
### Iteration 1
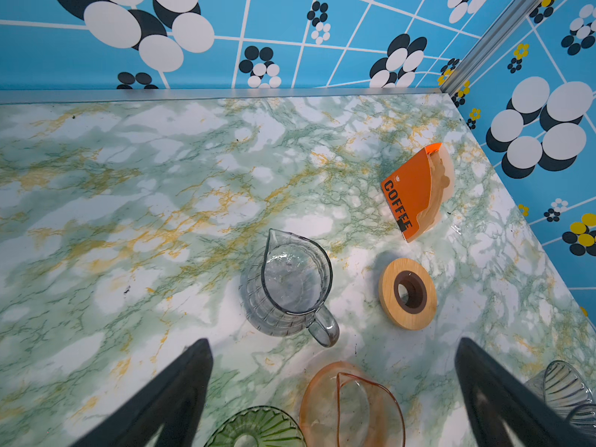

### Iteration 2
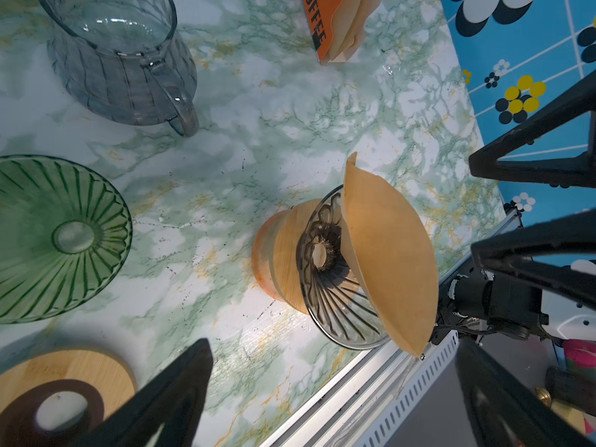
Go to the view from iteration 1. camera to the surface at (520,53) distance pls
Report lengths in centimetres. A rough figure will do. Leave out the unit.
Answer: 52

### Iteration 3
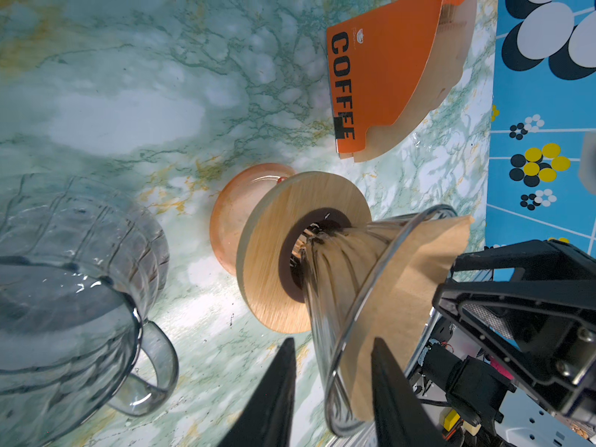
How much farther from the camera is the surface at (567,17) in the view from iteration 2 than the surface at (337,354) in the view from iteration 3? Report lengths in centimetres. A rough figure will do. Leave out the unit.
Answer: 27
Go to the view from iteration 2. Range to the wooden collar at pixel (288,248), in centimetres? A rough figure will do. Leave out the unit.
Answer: 22
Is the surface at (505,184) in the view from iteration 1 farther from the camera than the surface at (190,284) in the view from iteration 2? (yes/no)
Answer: yes
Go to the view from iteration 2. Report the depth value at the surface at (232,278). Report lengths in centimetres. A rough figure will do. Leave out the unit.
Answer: 30
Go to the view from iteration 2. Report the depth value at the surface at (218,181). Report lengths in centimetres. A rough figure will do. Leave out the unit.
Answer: 30
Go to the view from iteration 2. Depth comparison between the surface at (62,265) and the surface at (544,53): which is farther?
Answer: surface at (544,53)
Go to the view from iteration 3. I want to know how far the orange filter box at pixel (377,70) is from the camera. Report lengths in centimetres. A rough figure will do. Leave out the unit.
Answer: 19
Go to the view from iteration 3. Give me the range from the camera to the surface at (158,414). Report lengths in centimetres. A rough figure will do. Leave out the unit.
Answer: 25
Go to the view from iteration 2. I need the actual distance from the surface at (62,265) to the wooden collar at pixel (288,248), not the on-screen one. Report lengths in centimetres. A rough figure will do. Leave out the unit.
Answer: 18
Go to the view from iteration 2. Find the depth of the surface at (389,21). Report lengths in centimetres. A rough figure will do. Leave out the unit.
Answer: 43
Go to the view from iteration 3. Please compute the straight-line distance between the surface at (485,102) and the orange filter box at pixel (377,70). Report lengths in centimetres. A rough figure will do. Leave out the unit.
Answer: 36
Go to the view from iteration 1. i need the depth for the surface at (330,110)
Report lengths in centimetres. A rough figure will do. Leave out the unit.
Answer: 50
